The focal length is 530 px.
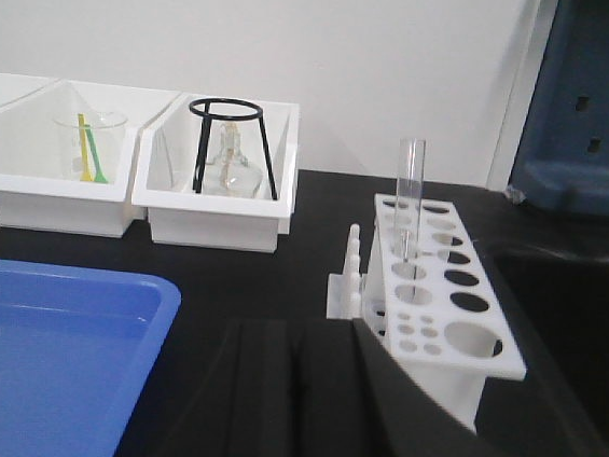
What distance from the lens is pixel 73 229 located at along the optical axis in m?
0.551

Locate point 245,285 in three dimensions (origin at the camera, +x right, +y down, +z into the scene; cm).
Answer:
(-5.6, 5.3, 50.1)

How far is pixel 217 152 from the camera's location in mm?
607

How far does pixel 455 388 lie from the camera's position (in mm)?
326

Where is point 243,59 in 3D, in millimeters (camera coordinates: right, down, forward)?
(-86, -236, 740)

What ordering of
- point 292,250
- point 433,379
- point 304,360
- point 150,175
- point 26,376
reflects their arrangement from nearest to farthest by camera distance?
1. point 304,360
2. point 433,379
3. point 26,376
4. point 150,175
5. point 292,250

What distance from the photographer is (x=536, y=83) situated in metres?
0.731

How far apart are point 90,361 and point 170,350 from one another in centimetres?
5.7

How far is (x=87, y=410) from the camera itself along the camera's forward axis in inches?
13.68

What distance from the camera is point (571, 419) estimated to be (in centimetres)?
38.9

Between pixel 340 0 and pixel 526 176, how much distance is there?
1.143 feet

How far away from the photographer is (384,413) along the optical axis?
80mm

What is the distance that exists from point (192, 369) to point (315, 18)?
20.14 inches

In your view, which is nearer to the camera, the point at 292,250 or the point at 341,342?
the point at 341,342

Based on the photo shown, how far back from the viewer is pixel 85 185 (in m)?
0.512

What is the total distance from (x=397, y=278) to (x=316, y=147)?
1.553 ft

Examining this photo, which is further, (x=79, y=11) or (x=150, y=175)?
(x=79, y=11)

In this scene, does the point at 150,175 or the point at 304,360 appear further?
the point at 150,175

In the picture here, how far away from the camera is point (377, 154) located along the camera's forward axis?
79.8 centimetres

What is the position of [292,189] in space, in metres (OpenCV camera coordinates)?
(-0.012, -0.039, 0.525)

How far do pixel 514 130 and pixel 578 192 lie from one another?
12.8 cm

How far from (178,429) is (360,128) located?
28.72 inches

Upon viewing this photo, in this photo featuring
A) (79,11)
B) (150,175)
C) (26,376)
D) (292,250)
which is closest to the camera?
(26,376)
